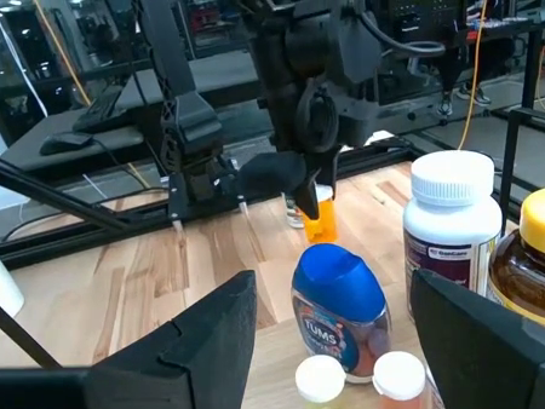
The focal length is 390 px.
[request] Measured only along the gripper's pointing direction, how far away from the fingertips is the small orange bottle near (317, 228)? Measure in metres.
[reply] 0.349 m
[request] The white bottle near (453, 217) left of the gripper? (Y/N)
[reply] N
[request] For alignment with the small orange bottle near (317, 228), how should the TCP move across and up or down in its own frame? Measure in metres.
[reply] 0.007 m right and 0.123 m down
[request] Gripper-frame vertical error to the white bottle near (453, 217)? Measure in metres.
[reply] 0.028 m down
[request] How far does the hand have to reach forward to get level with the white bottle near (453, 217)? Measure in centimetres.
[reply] 13.2 cm
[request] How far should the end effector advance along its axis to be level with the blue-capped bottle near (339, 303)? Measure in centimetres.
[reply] 10.3 cm
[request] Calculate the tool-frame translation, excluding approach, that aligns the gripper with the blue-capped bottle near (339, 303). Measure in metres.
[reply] 0.011 m right and 0.072 m down
